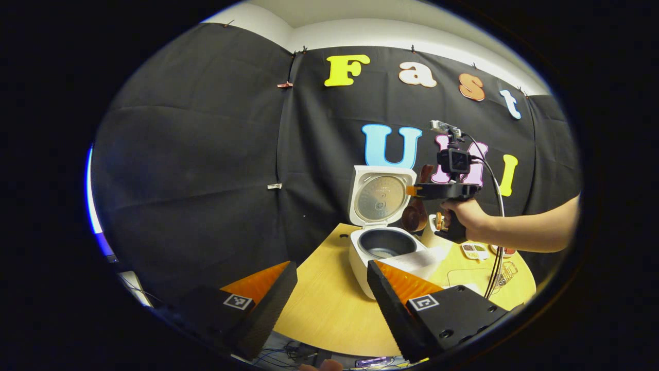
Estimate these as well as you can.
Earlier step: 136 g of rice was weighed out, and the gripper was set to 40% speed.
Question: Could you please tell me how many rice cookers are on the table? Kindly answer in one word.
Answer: One

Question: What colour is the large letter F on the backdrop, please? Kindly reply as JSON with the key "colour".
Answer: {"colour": "yellow-green"}

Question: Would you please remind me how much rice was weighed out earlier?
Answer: 136 g of rice

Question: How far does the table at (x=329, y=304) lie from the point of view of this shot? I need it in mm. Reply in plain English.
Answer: 377 millimeters.

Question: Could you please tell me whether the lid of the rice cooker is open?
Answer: Yes, the rice cooker's lid is open.

